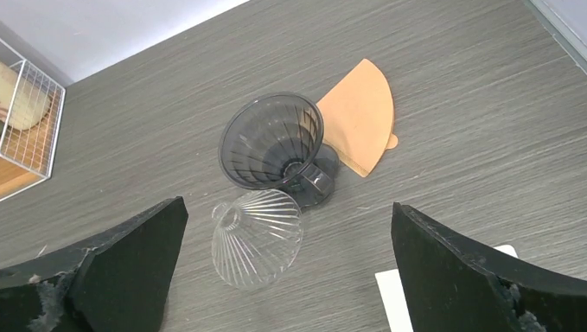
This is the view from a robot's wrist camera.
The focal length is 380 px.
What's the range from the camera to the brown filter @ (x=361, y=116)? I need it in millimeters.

Around 420 millimeters.

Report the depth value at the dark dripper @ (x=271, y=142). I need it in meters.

The dark dripper @ (x=271, y=142) sits about 0.401 meters away.

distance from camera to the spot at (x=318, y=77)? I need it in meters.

Looks like 0.476 meters.

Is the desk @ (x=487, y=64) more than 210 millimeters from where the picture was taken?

yes

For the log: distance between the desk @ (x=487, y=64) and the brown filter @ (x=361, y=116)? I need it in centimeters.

approx 14.4 centimeters

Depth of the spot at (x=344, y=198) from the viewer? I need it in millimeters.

The camera is 384 millimeters from the spot at (x=344, y=198).

